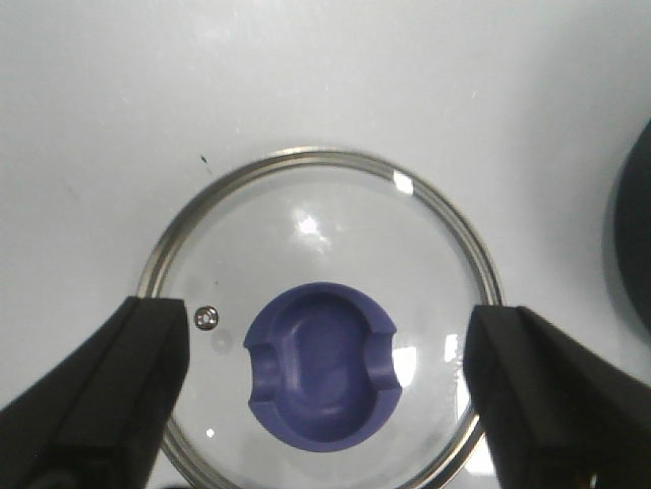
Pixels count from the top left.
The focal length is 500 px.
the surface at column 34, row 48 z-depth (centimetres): 23.6
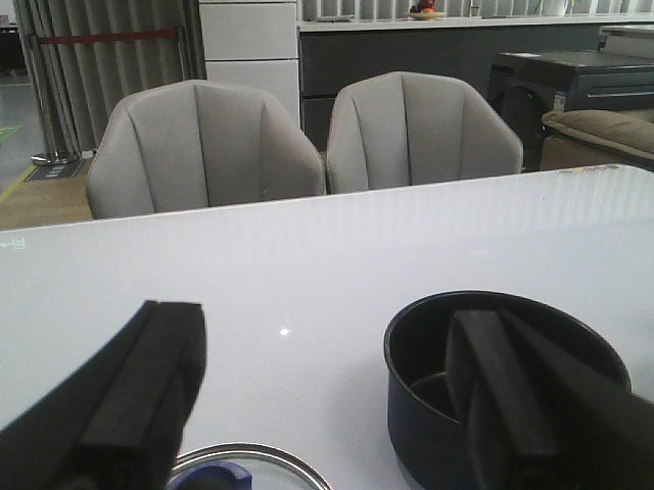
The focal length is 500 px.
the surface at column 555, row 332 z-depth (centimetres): 42.1
